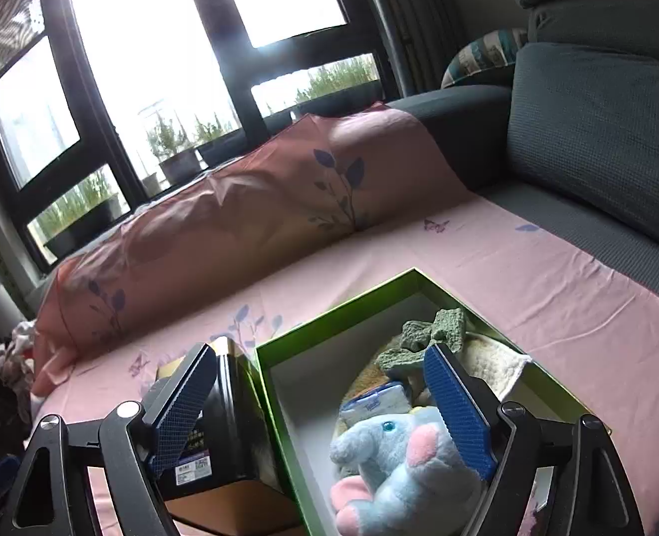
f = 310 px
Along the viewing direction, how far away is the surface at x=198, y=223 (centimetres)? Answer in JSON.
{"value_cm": 58.3}
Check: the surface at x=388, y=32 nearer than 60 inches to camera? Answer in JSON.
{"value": true}
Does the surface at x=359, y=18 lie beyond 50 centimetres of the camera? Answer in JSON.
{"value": true}
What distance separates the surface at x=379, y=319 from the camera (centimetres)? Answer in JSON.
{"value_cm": 35.2}
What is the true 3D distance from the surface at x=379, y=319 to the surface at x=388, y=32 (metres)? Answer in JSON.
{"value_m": 1.115}
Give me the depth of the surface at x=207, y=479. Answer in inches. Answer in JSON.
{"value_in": 5.7}
